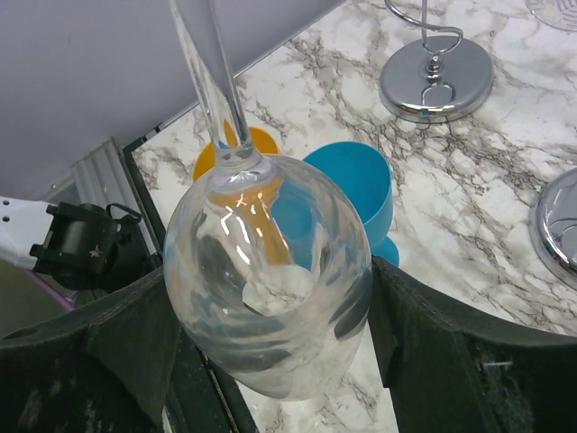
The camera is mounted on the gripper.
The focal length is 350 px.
Question: Compute the depth of pixel (485, 161) in camera coordinates. Report lengths in millimetres. Leave out the unit.
Answer: 418

Question: Give me the range from the camera to pixel (106, 336). Report lengths in millimetres. Leave out the unit.
Answer: 82

Question: Estimate how far pixel (485, 161) lies from pixel (471, 131) in the physical scene. Report lengths in millimetres. Leave out the unit.
Answer: 49

Question: What's the as-the-crow-flies distance from pixel (16, 313) to pixel (555, 246) (millimetres)? Leave out the unit.
Answer: 712

Question: the camera and pixel (471, 131) less than 600 millimeters apart? Write 1 for yes and 0 for no.
Answer: 1

